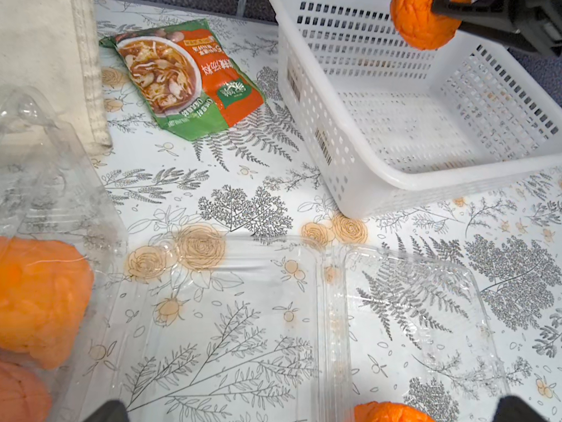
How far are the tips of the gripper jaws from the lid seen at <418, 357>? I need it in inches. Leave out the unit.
9.9
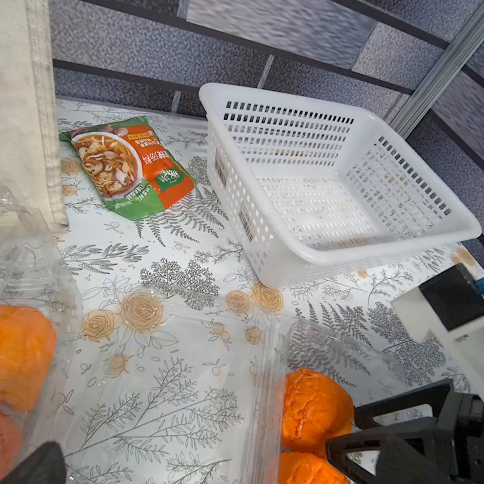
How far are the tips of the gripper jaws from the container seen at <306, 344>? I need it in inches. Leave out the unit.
11.0
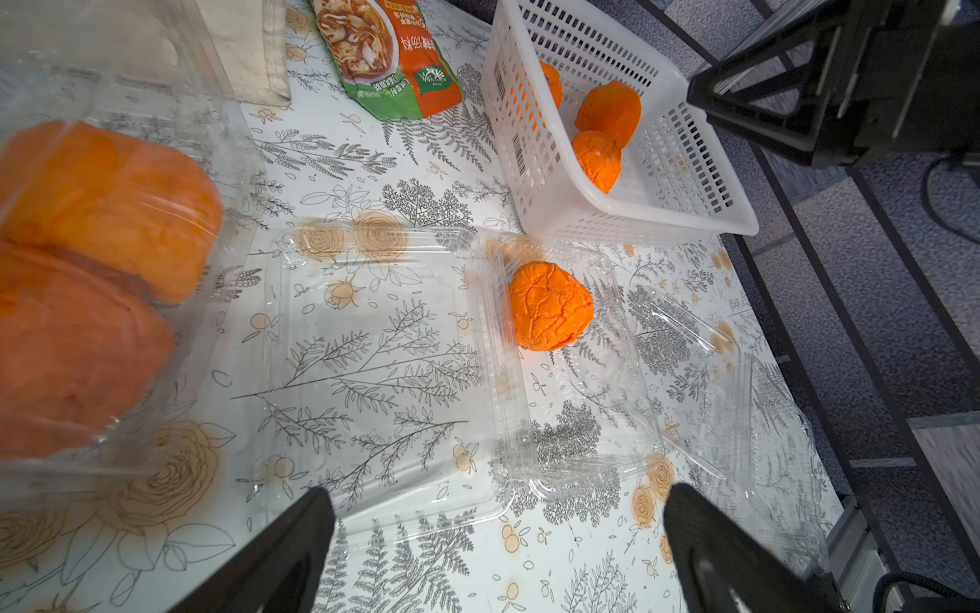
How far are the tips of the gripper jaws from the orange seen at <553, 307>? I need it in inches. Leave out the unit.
6.7
